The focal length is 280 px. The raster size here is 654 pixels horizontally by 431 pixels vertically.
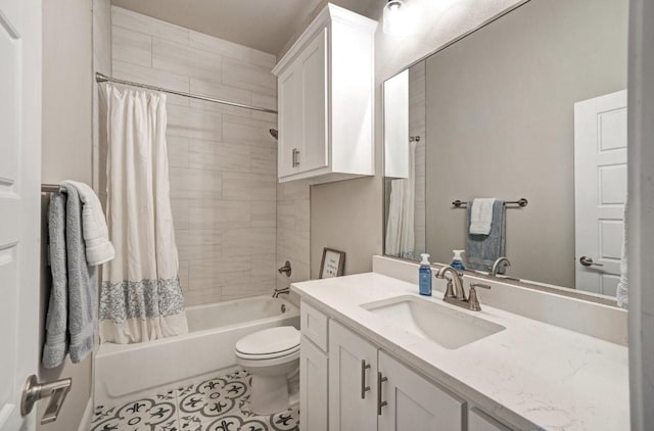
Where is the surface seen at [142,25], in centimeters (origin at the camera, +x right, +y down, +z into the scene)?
(-151, -156, 229)

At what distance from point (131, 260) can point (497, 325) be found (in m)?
2.15

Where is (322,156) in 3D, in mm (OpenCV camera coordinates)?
(-26, -336, 1600)

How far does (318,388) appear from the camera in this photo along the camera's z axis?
1165 mm

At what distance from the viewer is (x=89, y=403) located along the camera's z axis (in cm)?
158

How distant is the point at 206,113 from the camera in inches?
101

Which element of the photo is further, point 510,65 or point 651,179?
point 510,65

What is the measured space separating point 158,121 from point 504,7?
219 centimetres

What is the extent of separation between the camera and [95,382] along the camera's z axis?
5.54 ft

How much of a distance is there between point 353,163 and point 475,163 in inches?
25.7

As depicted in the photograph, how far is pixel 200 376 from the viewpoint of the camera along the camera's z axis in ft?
6.44

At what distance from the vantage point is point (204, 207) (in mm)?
2578

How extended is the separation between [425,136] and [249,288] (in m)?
2.17

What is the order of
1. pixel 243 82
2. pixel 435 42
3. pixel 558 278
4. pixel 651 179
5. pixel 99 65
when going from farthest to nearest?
pixel 243 82
pixel 99 65
pixel 435 42
pixel 558 278
pixel 651 179

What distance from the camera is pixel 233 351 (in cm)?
208

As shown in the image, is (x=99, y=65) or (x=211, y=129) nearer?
(x=99, y=65)

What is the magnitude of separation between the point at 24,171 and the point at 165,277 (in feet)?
5.32

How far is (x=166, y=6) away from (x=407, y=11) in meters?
1.91

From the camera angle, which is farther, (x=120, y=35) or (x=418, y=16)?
(x=120, y=35)

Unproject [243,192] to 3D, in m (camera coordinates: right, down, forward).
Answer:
(-0.82, -0.23, 2.76)

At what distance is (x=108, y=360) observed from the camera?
5.65ft

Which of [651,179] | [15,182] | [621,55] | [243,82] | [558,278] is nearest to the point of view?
[651,179]

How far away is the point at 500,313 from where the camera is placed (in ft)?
3.32
